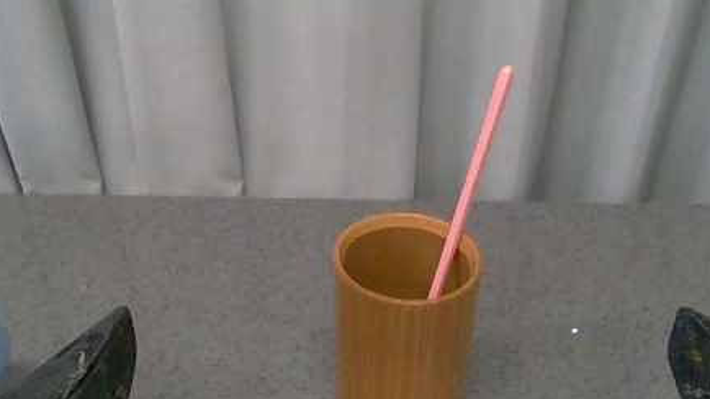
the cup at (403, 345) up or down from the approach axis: Down.
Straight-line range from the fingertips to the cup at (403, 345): 25 cm.
